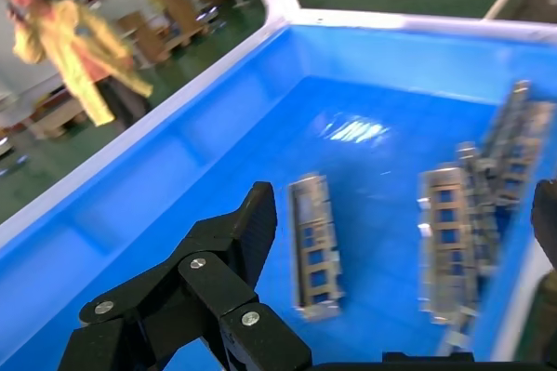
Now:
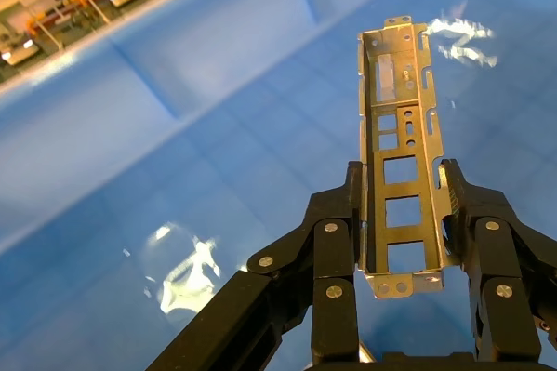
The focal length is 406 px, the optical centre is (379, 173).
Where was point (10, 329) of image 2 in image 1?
out of view
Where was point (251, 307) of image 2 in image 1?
on the gripper
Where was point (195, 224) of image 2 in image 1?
hidden
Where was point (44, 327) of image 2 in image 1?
out of view
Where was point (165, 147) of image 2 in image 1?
[103, 274]
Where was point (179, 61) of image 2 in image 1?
[107, 213]
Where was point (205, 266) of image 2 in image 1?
hidden
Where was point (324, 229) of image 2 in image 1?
on the gripper
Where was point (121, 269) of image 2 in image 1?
hidden
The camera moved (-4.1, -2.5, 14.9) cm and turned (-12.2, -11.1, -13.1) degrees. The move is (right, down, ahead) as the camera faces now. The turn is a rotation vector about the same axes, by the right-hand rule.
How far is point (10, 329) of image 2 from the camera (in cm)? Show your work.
Match in image 1: out of view, so can't triangulate
Depth by eye ≈ 20.2 cm
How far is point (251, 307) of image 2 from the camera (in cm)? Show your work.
Match in image 1: it moves with the camera, so can't triangulate
Depth by eye ≈ 9.2 cm
